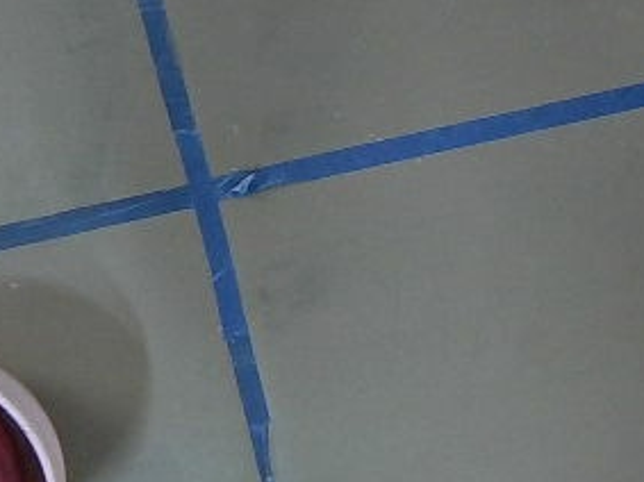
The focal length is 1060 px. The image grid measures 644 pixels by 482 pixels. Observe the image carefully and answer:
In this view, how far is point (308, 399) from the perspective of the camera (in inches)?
17.64

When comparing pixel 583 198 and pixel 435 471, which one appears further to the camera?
pixel 435 471

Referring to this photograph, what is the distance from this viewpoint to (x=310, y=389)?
447 mm

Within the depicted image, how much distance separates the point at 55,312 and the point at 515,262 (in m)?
0.189

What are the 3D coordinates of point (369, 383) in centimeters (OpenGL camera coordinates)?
(2.0, -5.9, -44.4)

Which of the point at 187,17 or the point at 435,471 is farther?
the point at 435,471

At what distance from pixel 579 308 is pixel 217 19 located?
18.7 cm

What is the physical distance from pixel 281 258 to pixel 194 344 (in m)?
0.051

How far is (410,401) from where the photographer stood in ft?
1.459

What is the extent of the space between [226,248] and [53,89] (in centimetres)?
9.3

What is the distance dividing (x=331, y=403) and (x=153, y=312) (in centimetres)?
8.2

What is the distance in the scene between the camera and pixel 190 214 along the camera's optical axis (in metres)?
0.435

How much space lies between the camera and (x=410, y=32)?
1.356 ft

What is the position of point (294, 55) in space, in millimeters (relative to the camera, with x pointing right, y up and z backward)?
(-11, 74, -419)

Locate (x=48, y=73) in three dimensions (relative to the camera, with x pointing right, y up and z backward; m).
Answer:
(-0.108, 0.067, -0.428)

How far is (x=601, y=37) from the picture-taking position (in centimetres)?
40.8

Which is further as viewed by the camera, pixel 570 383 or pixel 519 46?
pixel 570 383

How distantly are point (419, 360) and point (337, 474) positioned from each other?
0.060 metres

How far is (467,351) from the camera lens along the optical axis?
0.438 m

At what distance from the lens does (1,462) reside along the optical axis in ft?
1.352

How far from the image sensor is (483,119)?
0.418 meters
